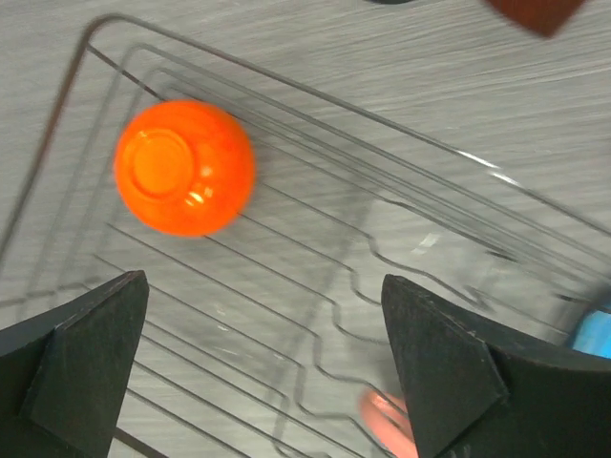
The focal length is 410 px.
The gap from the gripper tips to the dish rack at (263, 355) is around 0.239 m.
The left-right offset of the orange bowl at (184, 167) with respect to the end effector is 0.054 m to the left.
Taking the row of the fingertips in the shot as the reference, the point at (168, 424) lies below it.
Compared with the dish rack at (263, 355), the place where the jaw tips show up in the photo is higher.
